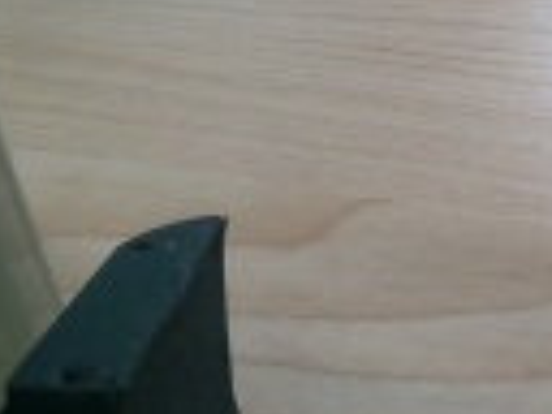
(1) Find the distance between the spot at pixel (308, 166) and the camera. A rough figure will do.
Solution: Depth: 17 cm.
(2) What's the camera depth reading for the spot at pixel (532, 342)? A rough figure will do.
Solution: Depth: 14 cm.
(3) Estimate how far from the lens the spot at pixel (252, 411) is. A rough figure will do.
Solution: Approximately 14 cm.
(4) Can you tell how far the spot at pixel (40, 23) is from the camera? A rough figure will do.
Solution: Looks like 22 cm.
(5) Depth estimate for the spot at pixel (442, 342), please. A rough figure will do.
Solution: I'd say 14 cm.
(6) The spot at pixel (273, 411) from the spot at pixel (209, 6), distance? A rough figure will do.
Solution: roughly 10 cm
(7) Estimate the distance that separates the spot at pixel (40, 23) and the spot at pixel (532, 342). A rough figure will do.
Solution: Best guess: 13 cm.
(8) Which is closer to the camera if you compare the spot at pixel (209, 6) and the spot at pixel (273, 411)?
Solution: The spot at pixel (273, 411) sits closer.
